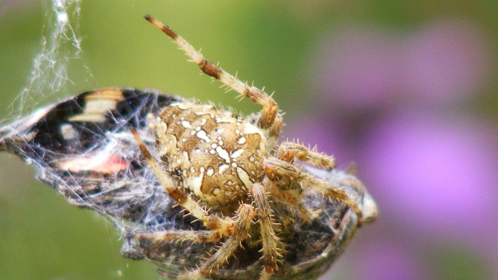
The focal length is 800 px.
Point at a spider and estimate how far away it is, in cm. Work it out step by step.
Pixel: (235, 173)
Endpoints: (145, 17), (286, 236)
Apparent size = √((286 - 145)² + (236 - 17)²) = 260 px
Actual size ≈ 2.0 cm
Depth = focal length × actual size / apparent size = 800 × 2.0 / 260 = 6.2 cm
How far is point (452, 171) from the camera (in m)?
0.09
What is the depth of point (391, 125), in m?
0.09
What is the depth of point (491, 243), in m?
0.09
